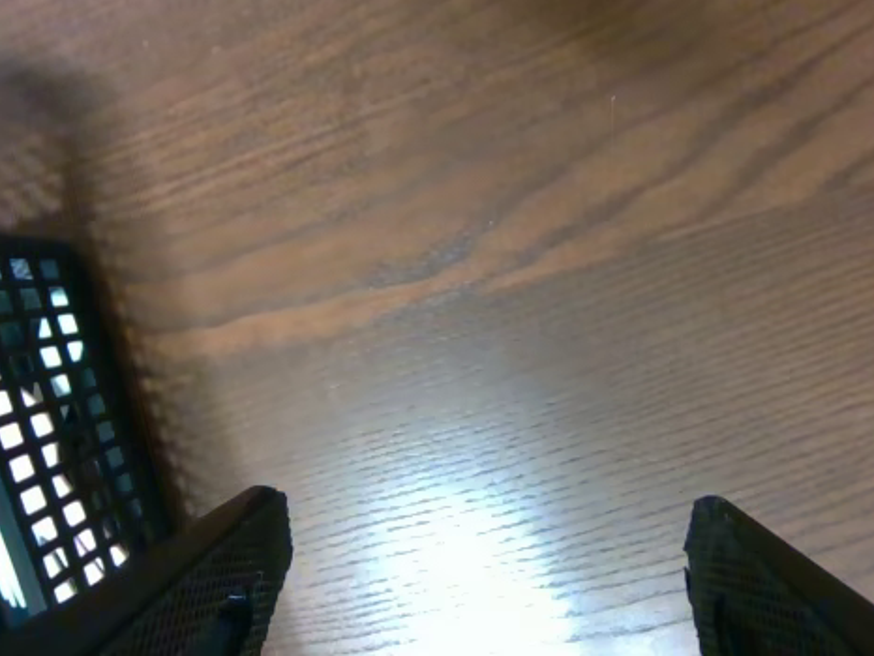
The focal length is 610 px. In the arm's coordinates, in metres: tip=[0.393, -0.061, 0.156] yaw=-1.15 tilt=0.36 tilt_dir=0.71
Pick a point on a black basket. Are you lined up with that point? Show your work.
Black basket: pixel (25, 495)
Spot straight below the gripper: (528, 364)
Gap right in the picture ~ -0.177 m
Gap up in the picture ~ -0.040 m
Picture right, in the arm's axes = (cos(yaw), sin(yaw)) = (cos(-1.15), sin(-1.15)) = (0.408, -0.913)
Picture up, in the arm's axes = (-sin(yaw), cos(yaw)) = (0.913, 0.408)
Move = gap right * picture right + gap up * picture up = -0.177 * (0.408, -0.913) + (-0.040) * (0.913, 0.408) = (-0.109, 0.145) m
New position = tip + move = (0.393, -0.061) + (-0.109, 0.145) = (0.284, 0.084) m
Length of the move = sqrt((-0.109)**2 + 0.145**2) = 0.181 m
Lined up (within 0.02 m)? 0.181 >= 0.02, so no
